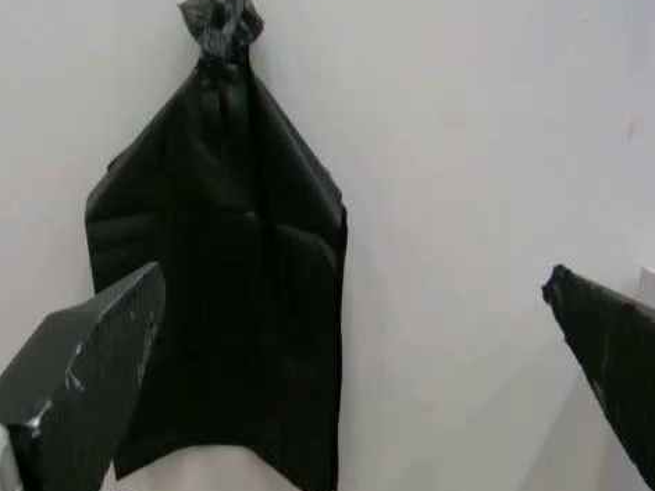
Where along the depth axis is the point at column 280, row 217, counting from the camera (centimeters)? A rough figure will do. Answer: 49 centimeters.
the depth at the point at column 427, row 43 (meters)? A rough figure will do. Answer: 0.51 meters.
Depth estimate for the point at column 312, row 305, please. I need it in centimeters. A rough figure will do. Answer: 48 centimeters.
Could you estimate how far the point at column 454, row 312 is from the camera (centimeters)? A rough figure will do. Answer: 56 centimeters.
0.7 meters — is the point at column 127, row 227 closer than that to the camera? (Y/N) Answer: Y.
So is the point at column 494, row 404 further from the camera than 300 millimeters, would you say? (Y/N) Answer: Y.
